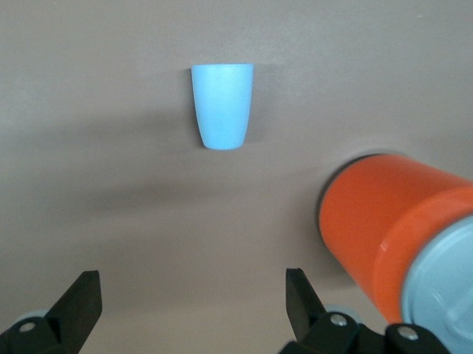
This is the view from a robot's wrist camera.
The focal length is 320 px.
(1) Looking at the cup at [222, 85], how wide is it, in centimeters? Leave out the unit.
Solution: 6.8
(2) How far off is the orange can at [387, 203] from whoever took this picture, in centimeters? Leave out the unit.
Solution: 34.2
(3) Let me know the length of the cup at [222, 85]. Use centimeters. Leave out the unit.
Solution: 10.6
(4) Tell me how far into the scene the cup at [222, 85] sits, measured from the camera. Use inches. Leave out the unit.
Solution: 14.3
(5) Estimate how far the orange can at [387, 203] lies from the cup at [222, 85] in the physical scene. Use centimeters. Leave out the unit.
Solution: 22.5
